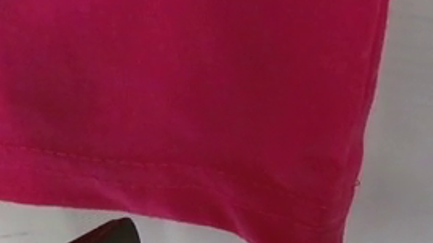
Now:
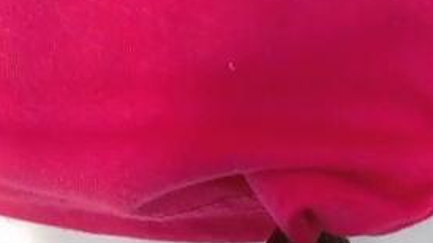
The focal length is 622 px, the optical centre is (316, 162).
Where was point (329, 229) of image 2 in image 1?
moved
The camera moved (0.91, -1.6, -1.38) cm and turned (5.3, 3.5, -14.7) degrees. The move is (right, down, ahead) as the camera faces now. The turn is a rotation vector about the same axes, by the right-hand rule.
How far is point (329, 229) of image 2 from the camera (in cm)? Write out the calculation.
Match in image 1: it moved, so can't triangulate
Depth ≈ 13.5 cm
